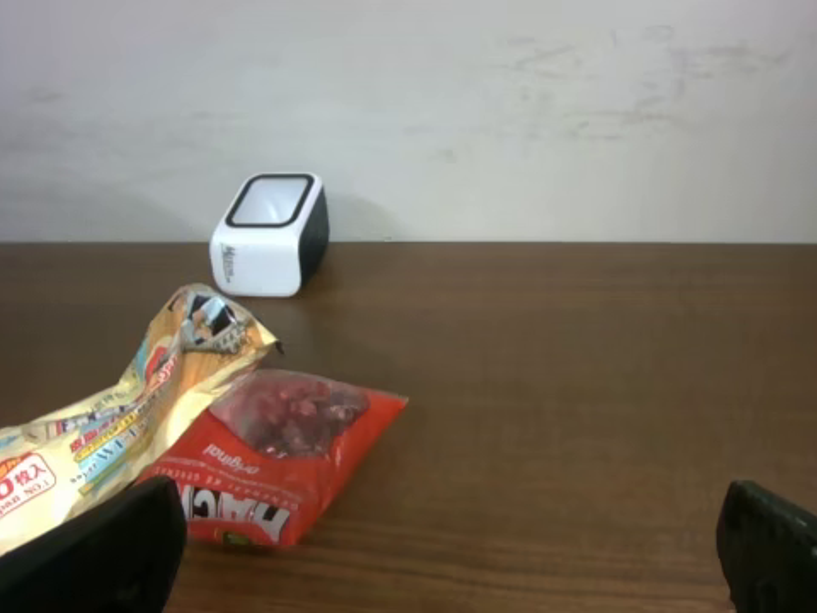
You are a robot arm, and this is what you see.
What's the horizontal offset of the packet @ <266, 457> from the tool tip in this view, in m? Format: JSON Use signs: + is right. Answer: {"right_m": -0.091}
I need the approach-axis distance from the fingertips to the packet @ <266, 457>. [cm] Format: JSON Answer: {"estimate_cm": 14.6}
